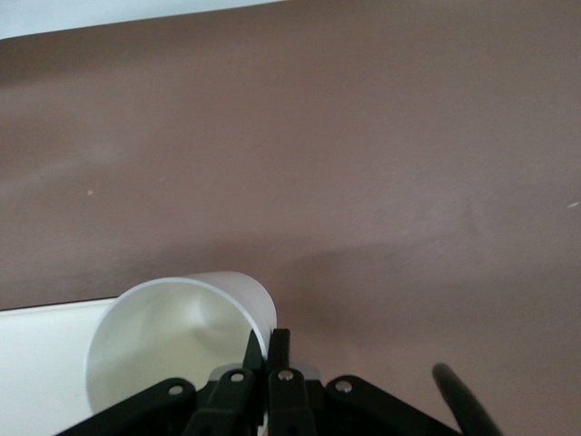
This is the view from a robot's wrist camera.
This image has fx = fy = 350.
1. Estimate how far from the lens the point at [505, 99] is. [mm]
272 millimetres.
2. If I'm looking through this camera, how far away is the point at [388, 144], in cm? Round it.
28 centimetres.
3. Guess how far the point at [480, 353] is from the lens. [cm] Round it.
26 centimetres.
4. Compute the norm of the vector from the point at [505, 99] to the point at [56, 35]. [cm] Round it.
38 centimetres.
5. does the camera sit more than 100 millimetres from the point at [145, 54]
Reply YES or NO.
YES.
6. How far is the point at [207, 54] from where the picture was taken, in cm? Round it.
30 centimetres.
